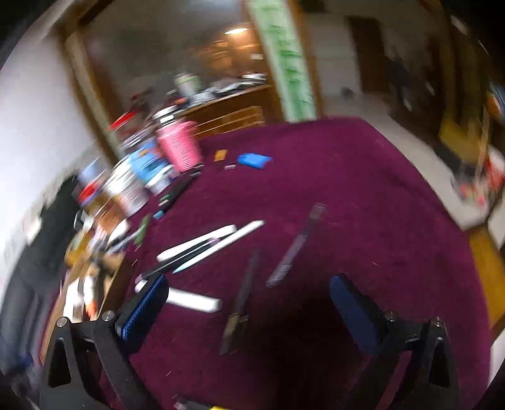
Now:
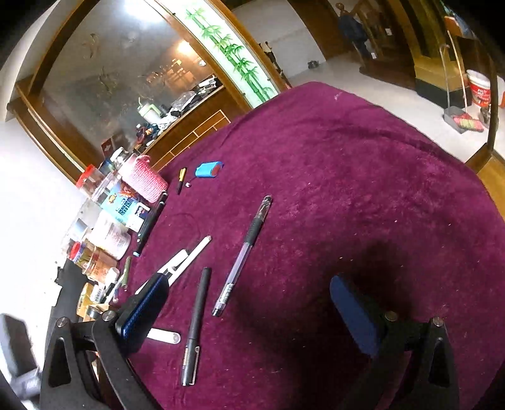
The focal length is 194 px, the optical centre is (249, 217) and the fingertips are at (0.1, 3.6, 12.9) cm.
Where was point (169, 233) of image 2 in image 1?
[207, 206]
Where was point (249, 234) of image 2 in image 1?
[305, 228]
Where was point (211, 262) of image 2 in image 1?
[261, 243]
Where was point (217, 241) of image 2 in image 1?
[268, 226]
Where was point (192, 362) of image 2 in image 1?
[237, 332]
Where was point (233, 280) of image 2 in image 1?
[290, 262]
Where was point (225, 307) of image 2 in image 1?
[278, 283]
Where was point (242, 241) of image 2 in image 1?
[294, 232]
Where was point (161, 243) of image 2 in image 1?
[194, 212]
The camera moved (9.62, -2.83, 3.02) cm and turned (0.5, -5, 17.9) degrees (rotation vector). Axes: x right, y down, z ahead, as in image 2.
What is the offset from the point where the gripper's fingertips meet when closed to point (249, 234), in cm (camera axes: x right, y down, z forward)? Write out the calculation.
Same point in image 1: (305, 228)
Lens distortion: small
Without the rotation = (305, 228) rotated by (-0.5, 5, -17.9) degrees = (325, 209)
Disparity in x = 325 − 249 = 76 px
Pixels from centre = 325 − 249 = 76 px
Depth = (focal length × move right − pixels from centre × move ahead) ÷ disparity = (194 × 9.62 − 76 × 3.02) ÷ 76 = (1866.28 − 229.52) ÷ 76 = 1636.76 ÷ 76 = 21.5 cm
Right of the camera = (x − centre x) × depth ÷ focal length = (249 − 249) × 21.5 ÷ 194 = 0.0 cm
Down from the camera = (y − centre y) × depth ÷ focal length = (234 − 217) × 21.5 ÷ 194 = 1.9 cm
From the fingertips = (right, down, depth) − fingertips = (0.0, 1.9, 21.5) − (0.1, 3.6, 12.9) = (-0.1, -1.7, 8.6) cm
If I closed now, would that point be between the fingertips? no
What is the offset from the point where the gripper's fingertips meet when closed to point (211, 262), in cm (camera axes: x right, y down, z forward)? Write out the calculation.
Same point in image 1: (261, 243)
Lens distortion: small
Without the rotation = (261, 243) rotated by (-0.5, 5, -17.9) degrees = (286, 237)
Disparity in x = 286 − 211 = 75 px
Pixels from centre = 286 − 249 = 37 px
Depth = (focal length × move right − pixels from centre × move ahead) ÷ disparity = (194 × 9.62 − 37 × 3.02) ÷ 75 = (1866.28 − 111.74) ÷ 75 = 1754.54 ÷ 75 = 23.4 cm
Right of the camera ≈ -4.7 cm
Down from the camera ≈ 5.6 cm
From the fingertips = (right, down, depth) − fingertips = (-4.7, 5.6, 23.4) − (0.1, 3.6, 12.9) = (-4.8, 2.0, 10.5) cm
If I closed now, would that point be between the fingertips? no
